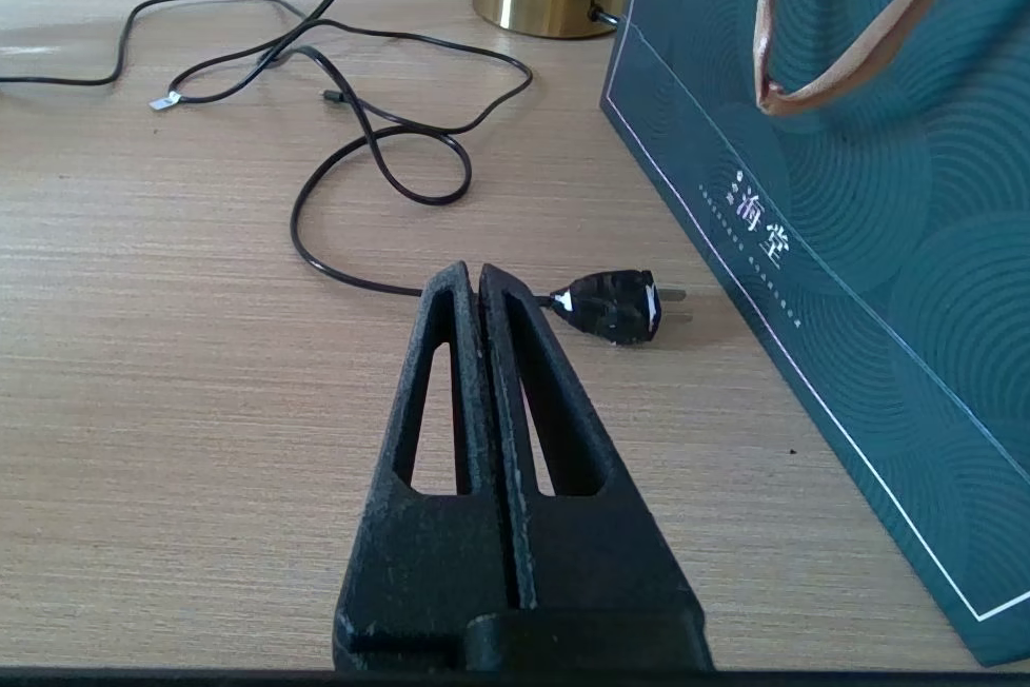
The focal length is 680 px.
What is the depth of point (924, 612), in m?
0.226
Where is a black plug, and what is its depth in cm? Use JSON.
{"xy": [615, 303], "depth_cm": 28.9}
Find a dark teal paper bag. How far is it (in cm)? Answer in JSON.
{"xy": [900, 243], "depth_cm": 22.3}
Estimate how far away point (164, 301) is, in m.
0.310
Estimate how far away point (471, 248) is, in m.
0.340
